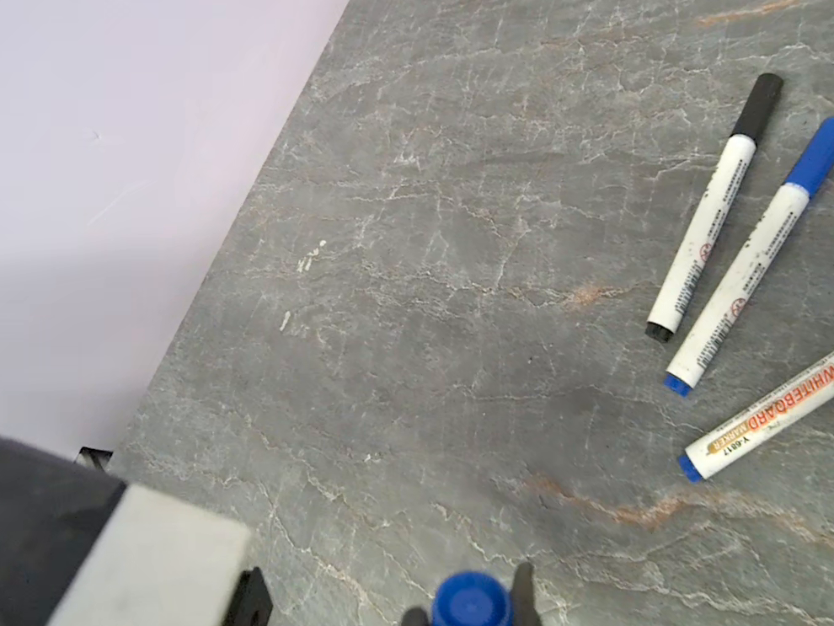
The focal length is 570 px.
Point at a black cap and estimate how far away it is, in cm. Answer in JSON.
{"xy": [767, 91], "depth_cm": 28.4}
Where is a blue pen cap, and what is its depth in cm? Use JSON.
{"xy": [474, 600], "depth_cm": 8.7}
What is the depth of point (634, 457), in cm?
27.4
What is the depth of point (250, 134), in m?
0.604
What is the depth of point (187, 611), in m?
0.078
